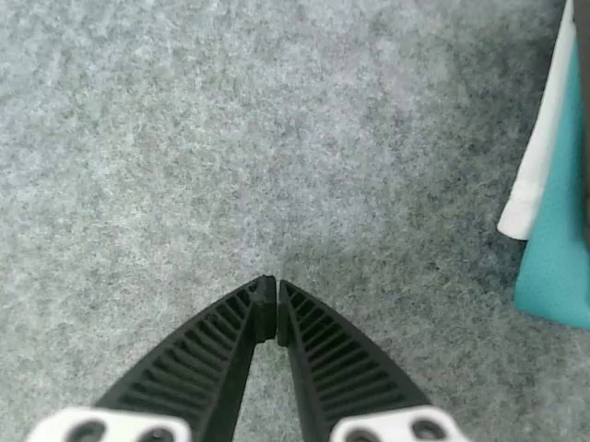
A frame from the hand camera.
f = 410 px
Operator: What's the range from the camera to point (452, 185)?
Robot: About 13.8 cm.
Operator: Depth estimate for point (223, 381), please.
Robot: About 8.8 cm.
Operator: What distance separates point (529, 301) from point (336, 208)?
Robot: About 6.3 cm.
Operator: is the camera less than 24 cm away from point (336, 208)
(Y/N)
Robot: Y.
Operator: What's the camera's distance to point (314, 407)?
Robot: About 8.1 cm.
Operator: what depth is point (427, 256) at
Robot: About 13.6 cm.
